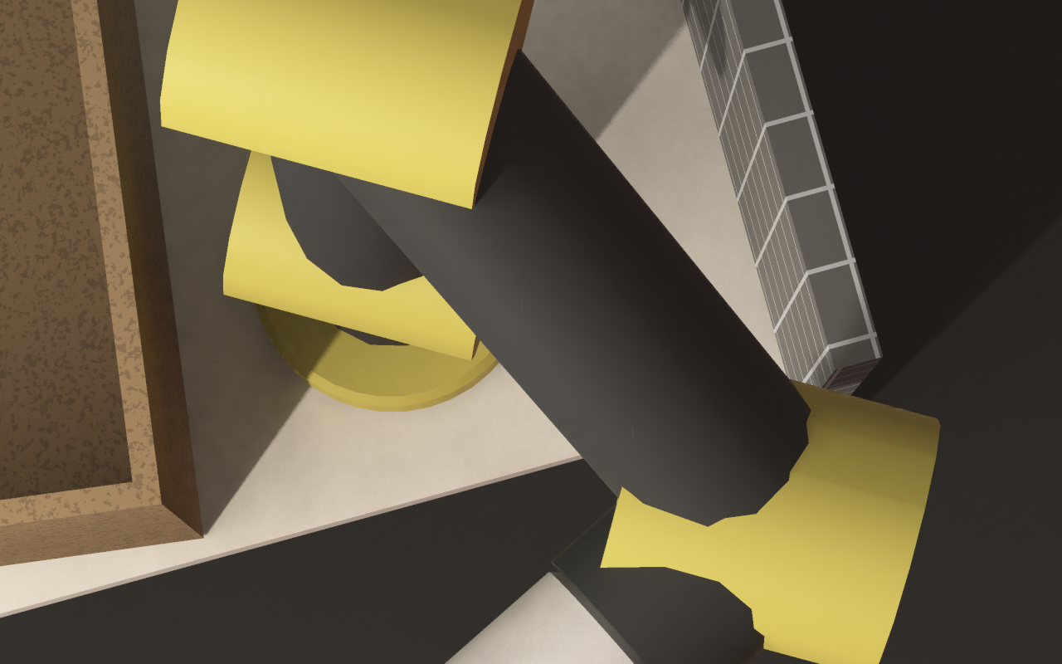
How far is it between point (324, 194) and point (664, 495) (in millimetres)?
159

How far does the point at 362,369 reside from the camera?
1815mm

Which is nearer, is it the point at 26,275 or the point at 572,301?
the point at 572,301

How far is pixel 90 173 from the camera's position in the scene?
185.4cm

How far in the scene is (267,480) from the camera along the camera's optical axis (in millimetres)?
1844

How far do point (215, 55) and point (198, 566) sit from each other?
1.412 m

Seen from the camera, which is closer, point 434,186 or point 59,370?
point 434,186

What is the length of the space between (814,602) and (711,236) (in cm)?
44.8

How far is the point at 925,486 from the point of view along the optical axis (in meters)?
1.431

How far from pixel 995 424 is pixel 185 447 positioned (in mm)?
995

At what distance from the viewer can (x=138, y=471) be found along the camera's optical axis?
162.2 cm

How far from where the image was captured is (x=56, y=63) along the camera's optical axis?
6.102 feet

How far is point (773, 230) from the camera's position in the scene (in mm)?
1730

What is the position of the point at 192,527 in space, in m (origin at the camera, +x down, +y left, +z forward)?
(0.085, 0.147, 1.774)

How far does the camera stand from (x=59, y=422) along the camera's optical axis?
184.2 cm

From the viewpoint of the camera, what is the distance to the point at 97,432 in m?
1.841

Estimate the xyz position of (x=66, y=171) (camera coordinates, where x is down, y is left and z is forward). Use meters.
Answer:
(-0.073, 0.210, 1.855)

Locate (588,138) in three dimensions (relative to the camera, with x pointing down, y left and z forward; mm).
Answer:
(-65, -19, 1364)

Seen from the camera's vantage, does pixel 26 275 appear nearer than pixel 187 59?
No

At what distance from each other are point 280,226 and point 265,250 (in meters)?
0.012

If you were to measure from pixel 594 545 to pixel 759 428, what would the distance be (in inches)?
3.11
